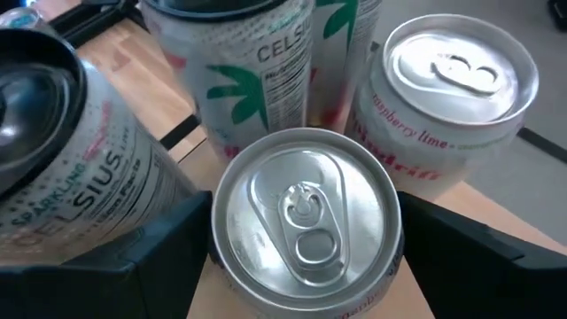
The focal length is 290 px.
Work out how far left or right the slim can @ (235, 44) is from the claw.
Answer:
I'd say 2.4 centimetres left.
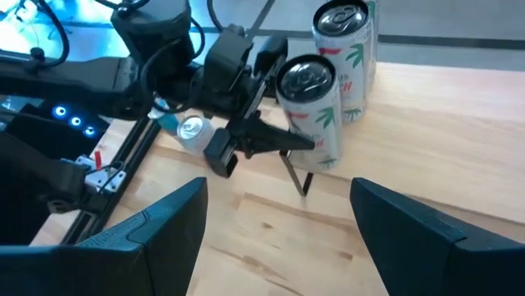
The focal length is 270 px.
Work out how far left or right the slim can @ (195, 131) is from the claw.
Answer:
I'd say 13.3 centimetres left.
